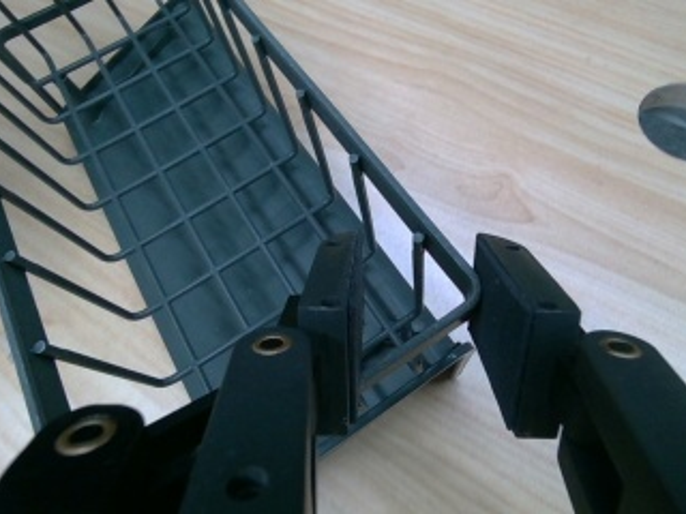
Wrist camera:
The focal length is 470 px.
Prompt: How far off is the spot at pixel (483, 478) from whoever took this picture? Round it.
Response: 0.17 metres, roughly.

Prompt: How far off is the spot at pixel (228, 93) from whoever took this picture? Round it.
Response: 0.24 metres, roughly.

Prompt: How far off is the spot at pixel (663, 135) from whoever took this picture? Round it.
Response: 0.22 metres, roughly.

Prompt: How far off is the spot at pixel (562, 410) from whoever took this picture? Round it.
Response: 0.07 metres, roughly.

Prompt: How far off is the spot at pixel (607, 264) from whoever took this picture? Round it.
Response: 0.19 metres, roughly.

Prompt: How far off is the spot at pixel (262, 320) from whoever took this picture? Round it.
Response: 0.19 metres, roughly.

